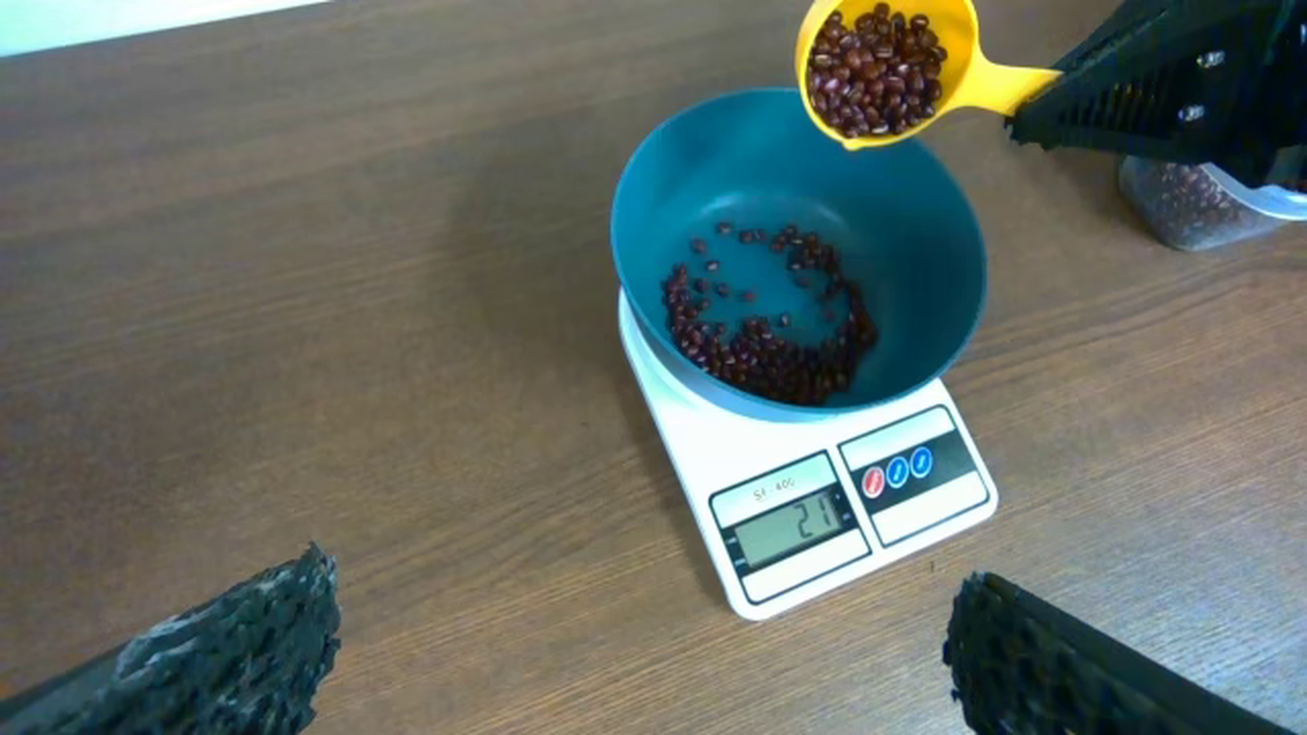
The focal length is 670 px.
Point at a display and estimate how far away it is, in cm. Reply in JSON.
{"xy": [801, 521], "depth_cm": 32.7}
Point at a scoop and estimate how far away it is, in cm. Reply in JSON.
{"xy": [987, 84], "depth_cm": 25.3}
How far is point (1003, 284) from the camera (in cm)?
41.9
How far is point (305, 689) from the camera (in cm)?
8.7
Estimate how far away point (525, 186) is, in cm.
41.8
